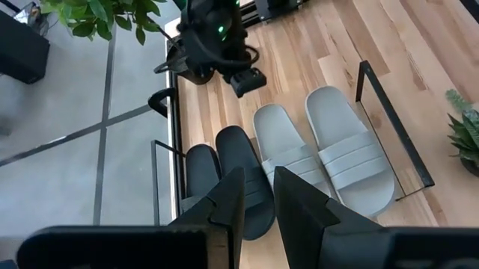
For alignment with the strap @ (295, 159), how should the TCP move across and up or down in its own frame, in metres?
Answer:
right: 0.088 metres / down: 0.136 metres
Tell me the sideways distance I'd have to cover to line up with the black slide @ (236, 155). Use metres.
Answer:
left: 0.021 metres
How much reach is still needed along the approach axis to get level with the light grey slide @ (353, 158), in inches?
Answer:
10.7 inches
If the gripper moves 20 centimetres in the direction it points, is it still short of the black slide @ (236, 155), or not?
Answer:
yes
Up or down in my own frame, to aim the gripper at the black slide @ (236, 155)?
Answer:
down
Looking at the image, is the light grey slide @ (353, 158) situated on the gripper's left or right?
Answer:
right
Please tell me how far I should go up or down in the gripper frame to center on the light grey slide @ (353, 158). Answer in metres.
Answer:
down: 0.116 metres
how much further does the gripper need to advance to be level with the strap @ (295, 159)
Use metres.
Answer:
0.308 metres
